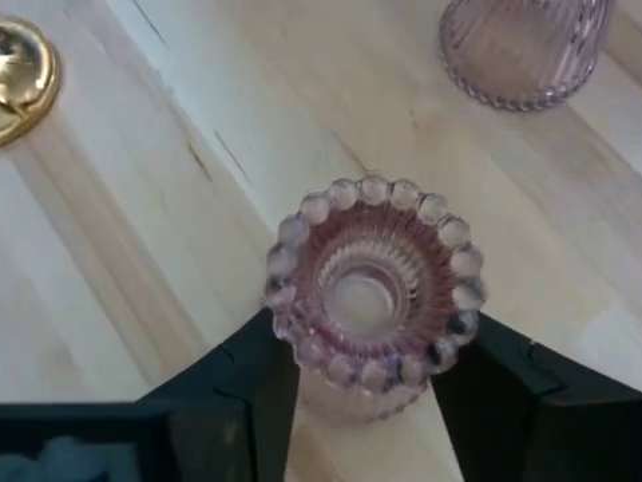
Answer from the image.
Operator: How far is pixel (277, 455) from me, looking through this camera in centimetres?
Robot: ~7.9 centimeters
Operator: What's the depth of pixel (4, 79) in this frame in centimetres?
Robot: ~18.4 centimeters
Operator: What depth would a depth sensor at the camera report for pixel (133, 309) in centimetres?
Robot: ~16.7 centimeters
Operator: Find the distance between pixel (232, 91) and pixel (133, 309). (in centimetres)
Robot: ~10.1 centimeters
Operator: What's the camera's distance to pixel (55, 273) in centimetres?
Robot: ~17.3 centimeters
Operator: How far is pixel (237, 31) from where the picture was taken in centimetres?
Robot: ~19.9 centimeters
